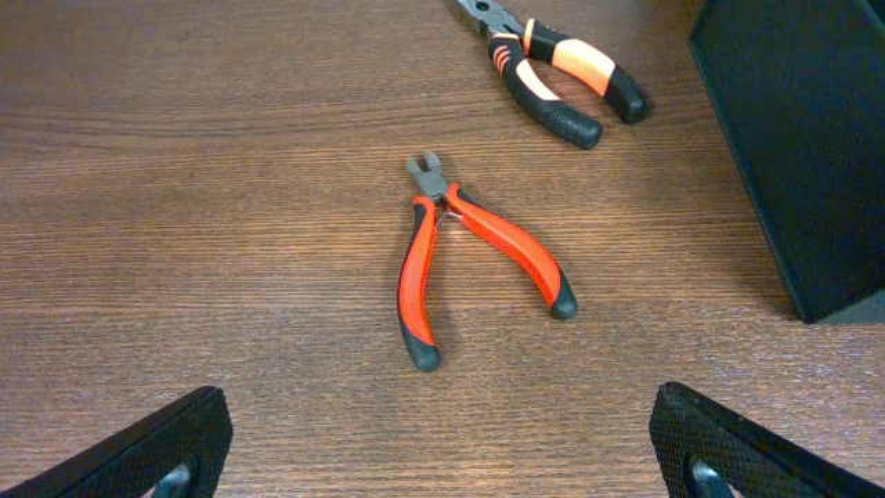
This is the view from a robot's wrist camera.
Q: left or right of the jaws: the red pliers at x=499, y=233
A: Right.
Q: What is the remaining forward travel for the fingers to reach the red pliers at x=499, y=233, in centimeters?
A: 11.4 cm.
